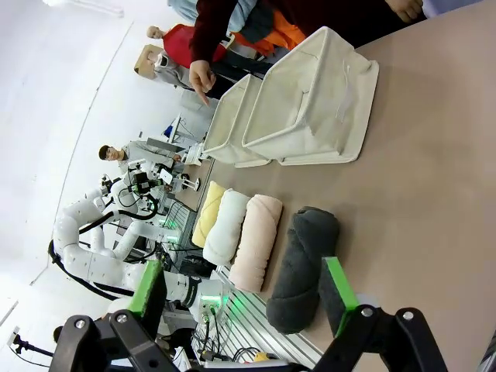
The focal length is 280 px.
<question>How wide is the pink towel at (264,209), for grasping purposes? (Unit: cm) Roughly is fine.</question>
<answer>Approximately 7 cm.</answer>
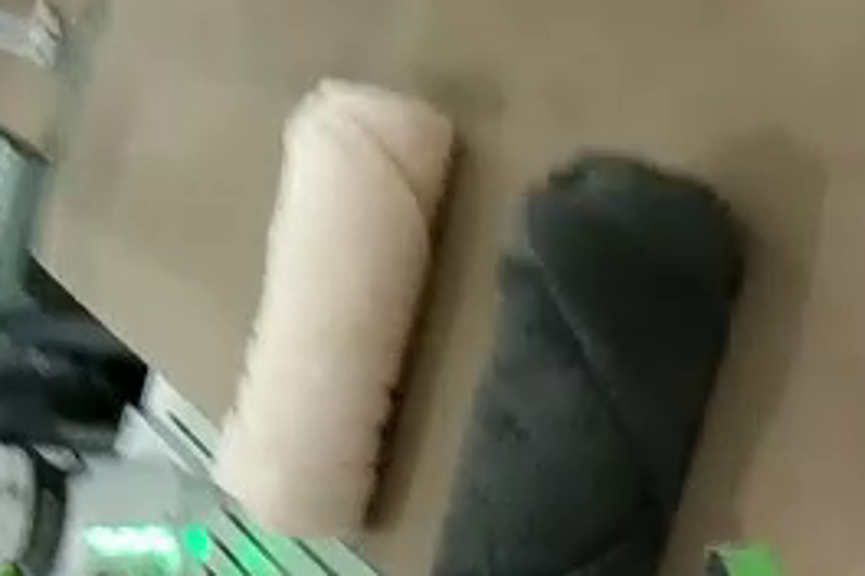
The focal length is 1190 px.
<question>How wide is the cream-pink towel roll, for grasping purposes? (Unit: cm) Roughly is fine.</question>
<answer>Approximately 7 cm.</answer>
